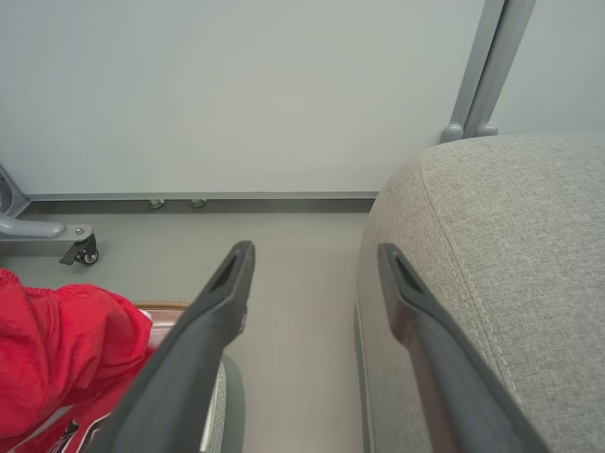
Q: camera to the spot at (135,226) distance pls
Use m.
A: 0.730
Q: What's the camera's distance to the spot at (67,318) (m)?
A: 0.245
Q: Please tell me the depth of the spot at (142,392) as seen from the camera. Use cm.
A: 5.8
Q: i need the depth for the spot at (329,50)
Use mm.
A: 486
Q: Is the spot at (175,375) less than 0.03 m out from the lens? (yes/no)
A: no
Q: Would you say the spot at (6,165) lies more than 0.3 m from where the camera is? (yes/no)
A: yes
